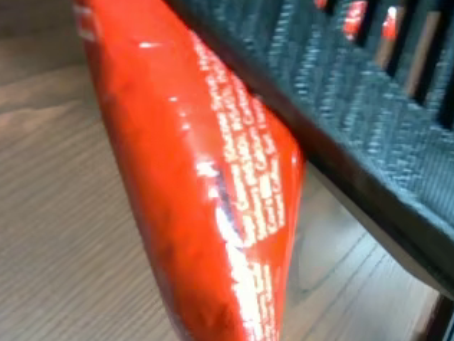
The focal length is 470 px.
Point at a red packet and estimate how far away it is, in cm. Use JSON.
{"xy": [209, 158], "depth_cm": 5.5}
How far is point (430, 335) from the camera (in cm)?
51.9
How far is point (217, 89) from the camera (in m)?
0.053
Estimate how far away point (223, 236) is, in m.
0.057
